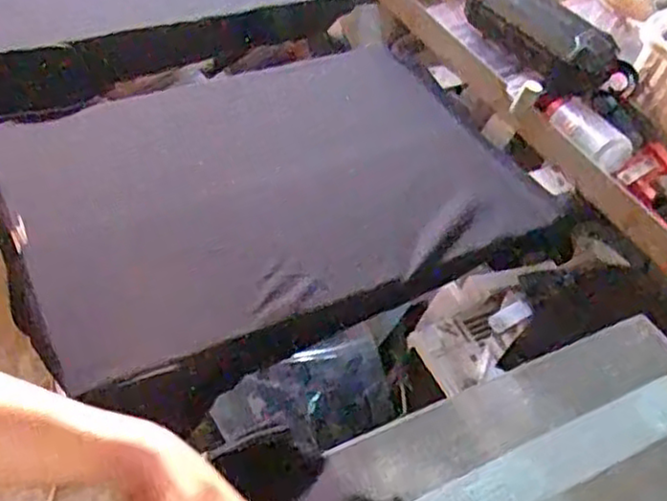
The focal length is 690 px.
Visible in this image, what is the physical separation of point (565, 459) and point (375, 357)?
0.624m

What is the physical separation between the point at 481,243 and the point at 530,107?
0.866ft

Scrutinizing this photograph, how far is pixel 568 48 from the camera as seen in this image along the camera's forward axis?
974mm

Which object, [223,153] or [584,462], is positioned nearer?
[584,462]

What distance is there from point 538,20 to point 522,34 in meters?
0.029

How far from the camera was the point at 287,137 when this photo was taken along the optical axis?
87.4cm

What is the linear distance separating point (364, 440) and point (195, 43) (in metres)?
0.764

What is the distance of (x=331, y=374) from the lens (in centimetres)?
128.2

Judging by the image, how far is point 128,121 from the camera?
863mm

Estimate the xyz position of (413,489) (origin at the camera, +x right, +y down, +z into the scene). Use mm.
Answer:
(68, 209, 632)

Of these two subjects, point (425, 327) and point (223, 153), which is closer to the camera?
point (223, 153)

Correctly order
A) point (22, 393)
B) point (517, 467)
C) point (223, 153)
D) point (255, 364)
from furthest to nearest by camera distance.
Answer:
1. point (223, 153)
2. point (255, 364)
3. point (517, 467)
4. point (22, 393)

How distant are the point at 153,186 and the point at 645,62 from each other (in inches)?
26.79

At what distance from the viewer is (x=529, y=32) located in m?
1.030

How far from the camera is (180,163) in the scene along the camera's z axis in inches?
33.19

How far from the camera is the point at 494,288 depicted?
4.411 ft

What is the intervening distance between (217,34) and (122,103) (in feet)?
0.789

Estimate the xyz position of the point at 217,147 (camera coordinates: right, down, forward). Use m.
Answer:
(-0.146, -0.130, 0.855)

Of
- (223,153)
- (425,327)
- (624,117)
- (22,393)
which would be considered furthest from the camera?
(425,327)

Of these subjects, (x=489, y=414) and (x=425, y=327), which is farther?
(x=425, y=327)

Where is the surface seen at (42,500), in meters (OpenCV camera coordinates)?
(-0.581, 0.498, 1.351)

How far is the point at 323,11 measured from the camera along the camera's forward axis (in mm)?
1218

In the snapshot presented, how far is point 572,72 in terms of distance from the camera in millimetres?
989
